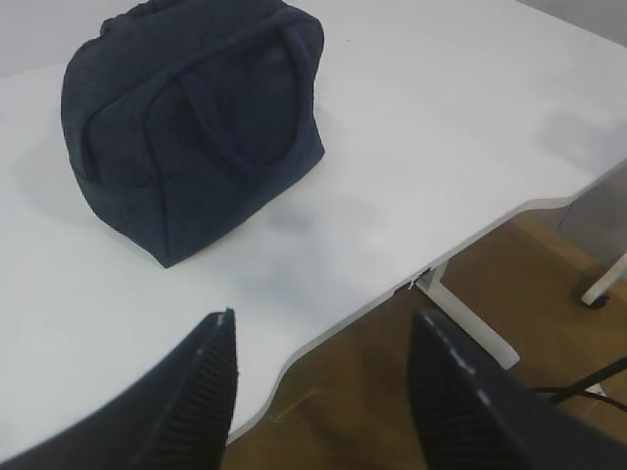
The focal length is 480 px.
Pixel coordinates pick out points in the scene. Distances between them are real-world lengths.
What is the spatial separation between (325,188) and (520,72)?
1.244 feet

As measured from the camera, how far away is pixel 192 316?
38.3 cm

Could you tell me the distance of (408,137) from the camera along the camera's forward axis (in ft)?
1.832

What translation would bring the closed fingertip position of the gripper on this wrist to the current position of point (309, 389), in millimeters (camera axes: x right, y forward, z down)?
(-13, 956, 347)

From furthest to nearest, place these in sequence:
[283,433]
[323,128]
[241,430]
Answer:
[283,433], [323,128], [241,430]

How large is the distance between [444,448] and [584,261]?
1.433 meters

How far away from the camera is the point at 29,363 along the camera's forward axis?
0.353 metres

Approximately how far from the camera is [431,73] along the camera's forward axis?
66.2 cm

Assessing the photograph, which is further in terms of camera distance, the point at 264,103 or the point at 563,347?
the point at 563,347

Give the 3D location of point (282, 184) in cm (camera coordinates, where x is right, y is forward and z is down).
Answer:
(-3.0, 45.6, -3.3)

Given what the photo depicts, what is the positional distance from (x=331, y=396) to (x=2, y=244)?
0.800 m

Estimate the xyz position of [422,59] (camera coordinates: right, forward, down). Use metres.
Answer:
(0.155, 0.689, -0.227)

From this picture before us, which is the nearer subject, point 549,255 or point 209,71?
point 209,71

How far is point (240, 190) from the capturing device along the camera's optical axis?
40.4 cm

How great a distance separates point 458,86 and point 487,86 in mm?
41

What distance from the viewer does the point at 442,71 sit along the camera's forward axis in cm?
66.8

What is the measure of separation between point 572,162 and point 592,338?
2.665 feet

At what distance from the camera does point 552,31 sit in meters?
0.781

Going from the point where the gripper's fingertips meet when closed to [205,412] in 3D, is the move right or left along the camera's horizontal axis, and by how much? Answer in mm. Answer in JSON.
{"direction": "left", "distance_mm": 26}

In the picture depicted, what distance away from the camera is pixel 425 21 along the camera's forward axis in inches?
30.58

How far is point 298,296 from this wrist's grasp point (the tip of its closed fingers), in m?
0.282

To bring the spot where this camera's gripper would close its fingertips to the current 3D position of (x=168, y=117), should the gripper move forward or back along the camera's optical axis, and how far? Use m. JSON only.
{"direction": "forward", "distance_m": 0.212}

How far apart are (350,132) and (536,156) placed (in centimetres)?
21.5

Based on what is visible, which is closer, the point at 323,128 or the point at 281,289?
the point at 281,289

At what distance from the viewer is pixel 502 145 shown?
564 millimetres

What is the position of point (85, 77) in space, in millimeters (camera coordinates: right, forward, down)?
(-160, 340, -99)

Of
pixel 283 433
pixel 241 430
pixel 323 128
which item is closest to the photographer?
pixel 241 430
